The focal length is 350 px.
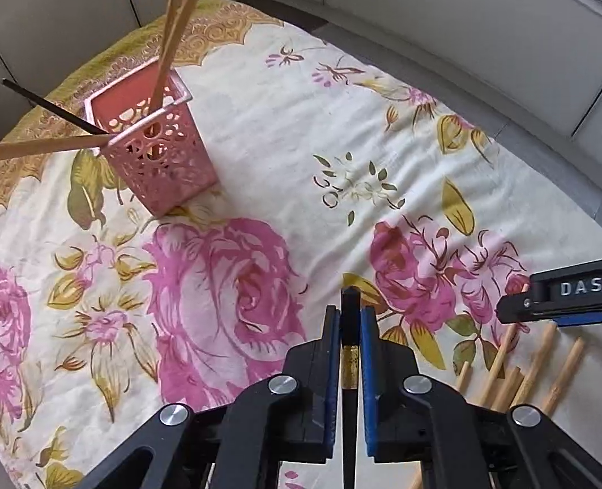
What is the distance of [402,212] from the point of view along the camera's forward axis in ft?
0.872

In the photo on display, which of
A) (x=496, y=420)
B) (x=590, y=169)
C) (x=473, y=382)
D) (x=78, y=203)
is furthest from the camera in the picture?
(x=590, y=169)

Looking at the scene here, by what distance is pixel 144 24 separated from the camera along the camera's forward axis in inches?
33.33

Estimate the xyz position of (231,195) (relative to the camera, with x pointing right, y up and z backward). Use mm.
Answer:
(-60, 41, -294)

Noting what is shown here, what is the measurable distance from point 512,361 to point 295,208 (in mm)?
204

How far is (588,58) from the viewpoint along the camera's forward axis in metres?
0.392

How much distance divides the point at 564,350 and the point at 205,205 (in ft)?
1.036

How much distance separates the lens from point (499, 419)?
6.3cm

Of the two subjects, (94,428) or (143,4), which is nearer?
(94,428)

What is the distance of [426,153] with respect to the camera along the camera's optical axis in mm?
288

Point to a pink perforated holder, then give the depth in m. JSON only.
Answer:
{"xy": [155, 148], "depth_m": 0.229}

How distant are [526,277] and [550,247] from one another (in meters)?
0.040

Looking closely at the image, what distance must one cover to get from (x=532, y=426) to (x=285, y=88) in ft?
1.185

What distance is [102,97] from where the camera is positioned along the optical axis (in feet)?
0.757

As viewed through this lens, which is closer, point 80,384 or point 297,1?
point 80,384

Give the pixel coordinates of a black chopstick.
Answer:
[349, 439]

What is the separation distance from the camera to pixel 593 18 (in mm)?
330

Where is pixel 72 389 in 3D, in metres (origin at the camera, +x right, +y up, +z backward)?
(-0.200, -0.122, -0.232)

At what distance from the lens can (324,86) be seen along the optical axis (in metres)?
0.340
